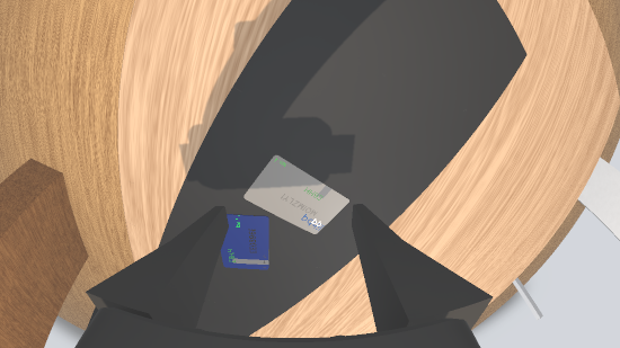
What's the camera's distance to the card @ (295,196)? 22.0 centimeters
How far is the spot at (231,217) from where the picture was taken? 22.5 centimeters
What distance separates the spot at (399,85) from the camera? 17.6 centimeters
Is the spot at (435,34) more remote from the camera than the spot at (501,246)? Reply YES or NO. NO
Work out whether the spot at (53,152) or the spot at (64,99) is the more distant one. the spot at (53,152)
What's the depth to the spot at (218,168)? 19.7 centimeters
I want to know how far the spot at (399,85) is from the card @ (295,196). 13.2 centimeters
